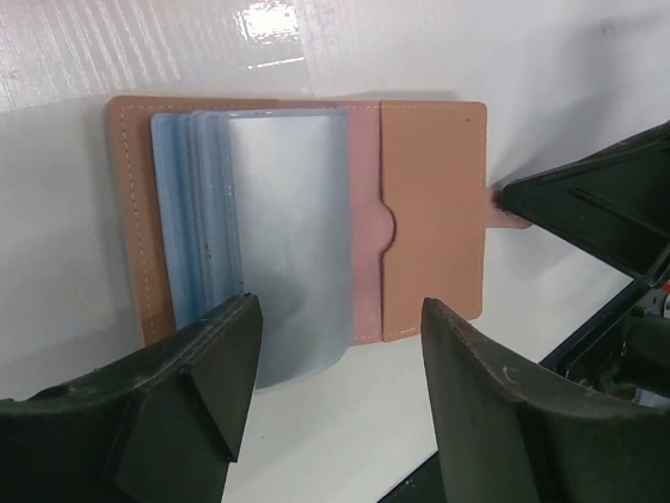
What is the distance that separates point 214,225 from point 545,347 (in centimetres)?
26.4

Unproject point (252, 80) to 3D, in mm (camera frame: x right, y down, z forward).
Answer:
(-29, -60, 164)

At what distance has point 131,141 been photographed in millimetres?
141

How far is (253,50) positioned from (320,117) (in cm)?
3.7

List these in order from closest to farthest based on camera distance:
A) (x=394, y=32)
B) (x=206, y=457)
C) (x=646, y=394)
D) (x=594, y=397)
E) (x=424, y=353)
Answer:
(x=594, y=397) < (x=206, y=457) < (x=424, y=353) < (x=394, y=32) < (x=646, y=394)

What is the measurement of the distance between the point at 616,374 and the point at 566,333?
7.7cm

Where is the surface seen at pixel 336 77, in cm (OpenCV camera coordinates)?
(0.0, -6.9, 18.3)

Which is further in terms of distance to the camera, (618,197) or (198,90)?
(618,197)

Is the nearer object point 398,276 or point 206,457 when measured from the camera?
point 206,457

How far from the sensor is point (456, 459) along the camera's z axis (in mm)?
93

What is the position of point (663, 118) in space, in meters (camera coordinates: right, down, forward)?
(0.262, -0.106, 0.359)

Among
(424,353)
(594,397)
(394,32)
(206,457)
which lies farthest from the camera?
(394,32)

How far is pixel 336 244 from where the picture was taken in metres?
0.165

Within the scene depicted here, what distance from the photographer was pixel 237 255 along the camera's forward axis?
14.6 cm

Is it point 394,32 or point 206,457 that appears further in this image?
point 394,32

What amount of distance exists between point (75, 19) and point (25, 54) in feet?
0.055

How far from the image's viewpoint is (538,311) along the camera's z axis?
0.304m

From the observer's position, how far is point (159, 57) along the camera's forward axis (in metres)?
0.146

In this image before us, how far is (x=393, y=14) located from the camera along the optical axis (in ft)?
0.633

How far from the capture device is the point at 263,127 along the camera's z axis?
0.139 m

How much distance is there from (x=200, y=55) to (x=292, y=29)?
0.037 m

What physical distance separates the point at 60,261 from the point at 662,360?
39.3 centimetres

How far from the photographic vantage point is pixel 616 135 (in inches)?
12.62
